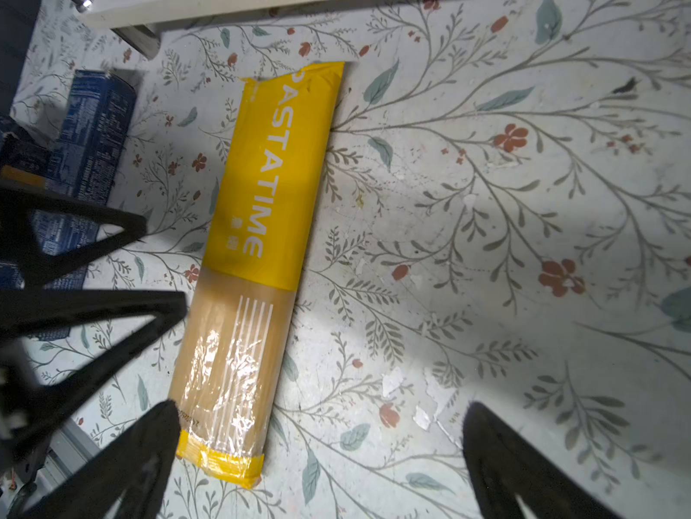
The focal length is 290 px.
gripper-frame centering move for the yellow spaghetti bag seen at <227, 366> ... 6 centimetres left / 6 centimetres down
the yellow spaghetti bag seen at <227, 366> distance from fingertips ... 12 centimetres
